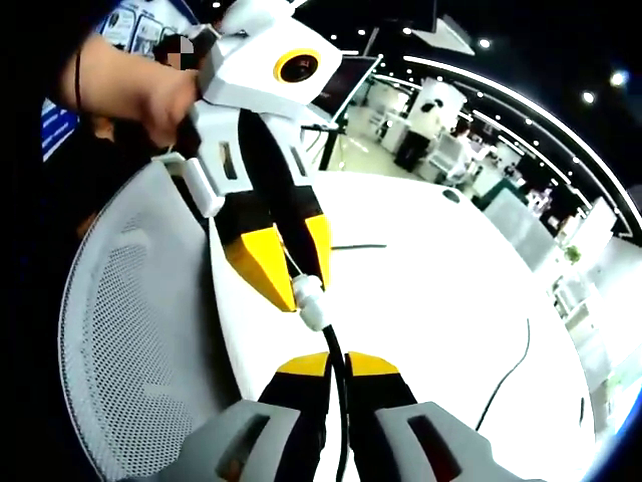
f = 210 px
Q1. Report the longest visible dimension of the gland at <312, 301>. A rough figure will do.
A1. 0.03 metres

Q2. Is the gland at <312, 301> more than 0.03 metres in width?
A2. No

